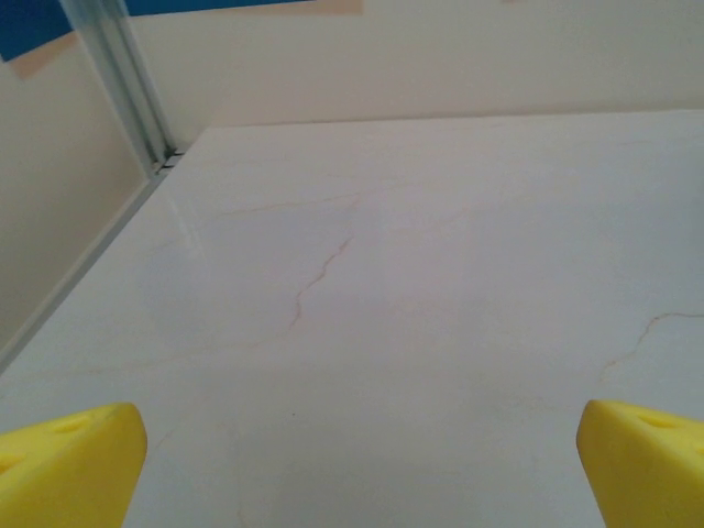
### Determine whether point 677,278 or point 452,146 is closer to the camera.
In the depth comparison of point 677,278 and point 452,146, the closer one is point 677,278.

### Determine whether point 118,281 or point 460,439 is closer to the camera.
In the depth comparison of point 118,281 and point 460,439, the closer one is point 460,439.

### Determine whether point 428,174 or point 276,385 is closer to the camera.
In the depth comparison of point 428,174 and point 276,385, the closer one is point 276,385.

